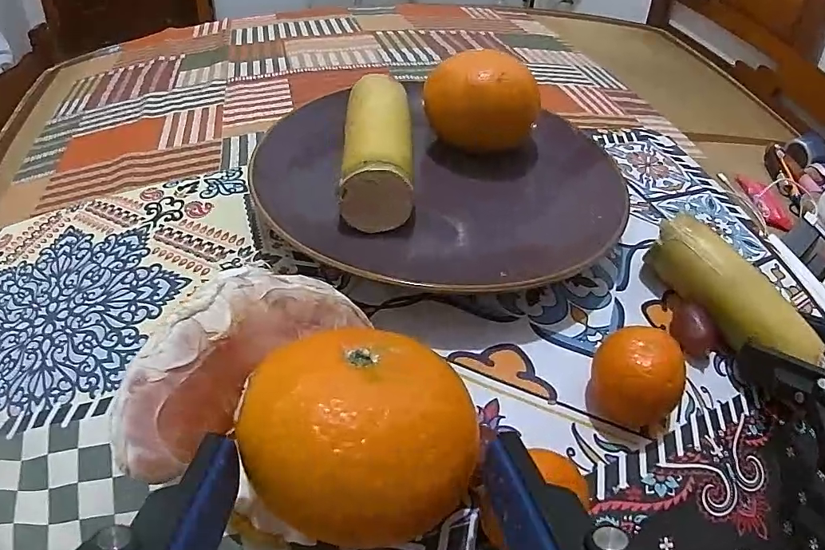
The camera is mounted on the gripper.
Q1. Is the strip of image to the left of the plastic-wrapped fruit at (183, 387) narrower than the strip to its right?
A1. yes

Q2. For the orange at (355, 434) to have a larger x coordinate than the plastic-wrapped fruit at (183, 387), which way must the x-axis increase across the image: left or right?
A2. right

